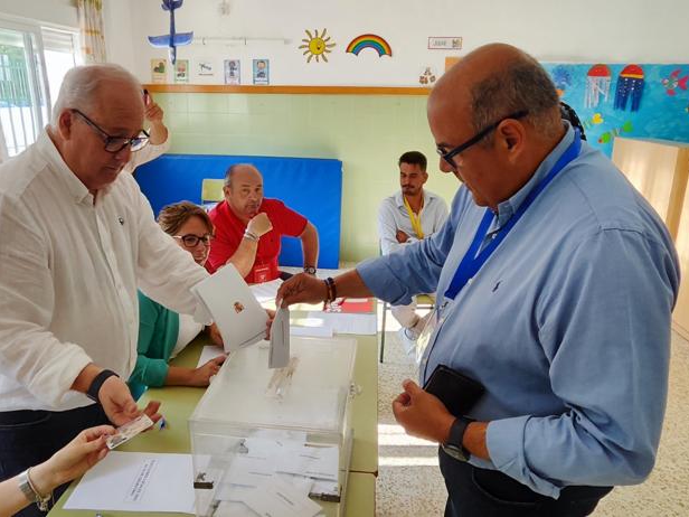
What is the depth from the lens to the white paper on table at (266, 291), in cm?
277.9
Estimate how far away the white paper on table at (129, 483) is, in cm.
134.6
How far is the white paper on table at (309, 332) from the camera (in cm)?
229.3
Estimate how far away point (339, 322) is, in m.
2.393
